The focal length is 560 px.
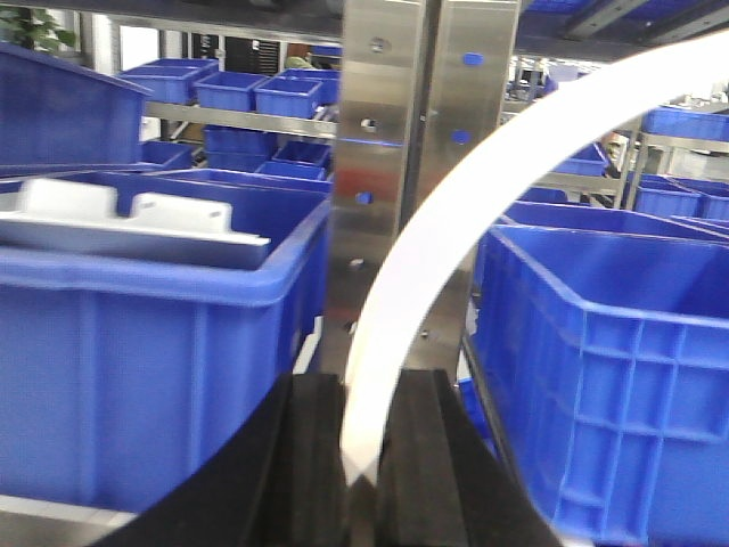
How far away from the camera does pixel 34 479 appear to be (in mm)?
360

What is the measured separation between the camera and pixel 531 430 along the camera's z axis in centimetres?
43.4

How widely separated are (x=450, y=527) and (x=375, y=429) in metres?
0.03

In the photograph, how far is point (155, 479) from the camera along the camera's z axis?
0.36 meters

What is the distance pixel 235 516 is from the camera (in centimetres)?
7.0

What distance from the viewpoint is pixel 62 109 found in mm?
855

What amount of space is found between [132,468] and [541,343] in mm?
294

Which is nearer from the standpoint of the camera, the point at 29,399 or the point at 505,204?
the point at 505,204

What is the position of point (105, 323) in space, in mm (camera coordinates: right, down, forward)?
(-142, 42, 326)

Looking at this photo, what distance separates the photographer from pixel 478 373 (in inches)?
26.20

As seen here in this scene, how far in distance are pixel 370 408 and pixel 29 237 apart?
0.32m

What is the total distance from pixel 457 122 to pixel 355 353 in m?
0.29

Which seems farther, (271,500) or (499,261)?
(499,261)

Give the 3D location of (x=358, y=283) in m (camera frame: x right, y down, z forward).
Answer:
(0.005, 0.025, 0.408)

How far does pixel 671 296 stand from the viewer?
2.396 ft

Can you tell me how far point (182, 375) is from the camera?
337mm

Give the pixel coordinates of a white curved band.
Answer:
(456,218)

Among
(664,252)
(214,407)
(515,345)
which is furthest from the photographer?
(664,252)
